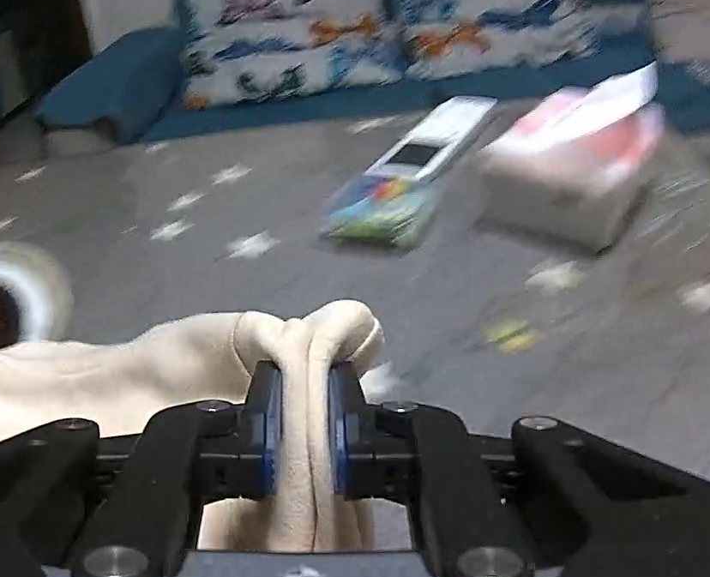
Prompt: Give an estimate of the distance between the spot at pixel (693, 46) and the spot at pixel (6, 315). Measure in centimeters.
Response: 202.4

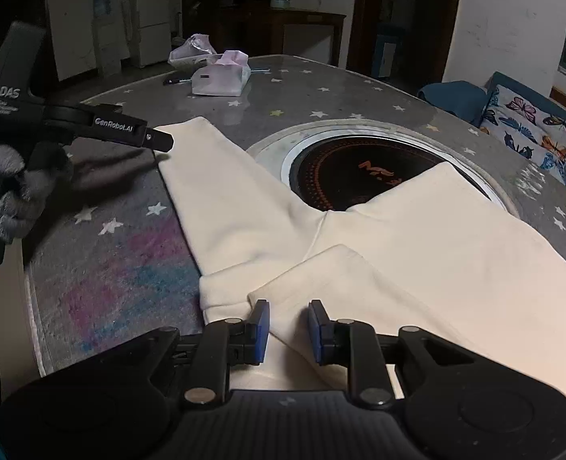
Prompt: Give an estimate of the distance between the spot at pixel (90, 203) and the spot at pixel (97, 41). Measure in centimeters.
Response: 443.6

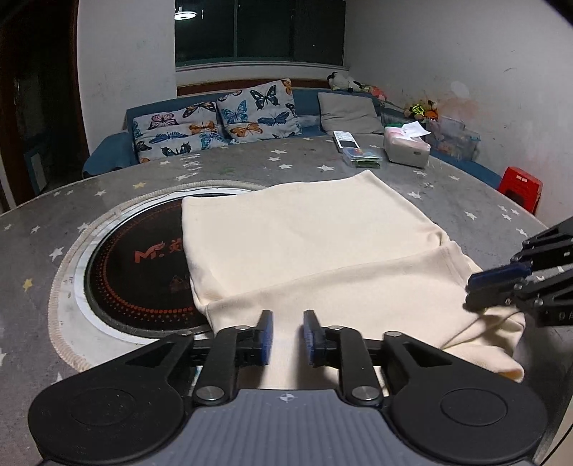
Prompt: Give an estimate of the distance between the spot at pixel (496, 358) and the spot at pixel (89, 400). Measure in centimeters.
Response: 22.0

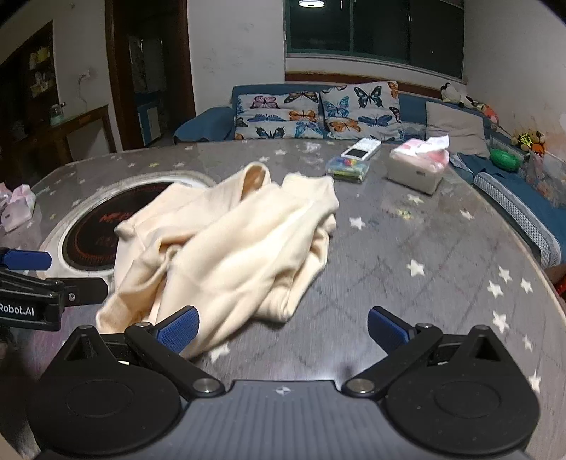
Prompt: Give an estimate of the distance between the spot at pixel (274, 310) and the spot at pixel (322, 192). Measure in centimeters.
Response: 19.8

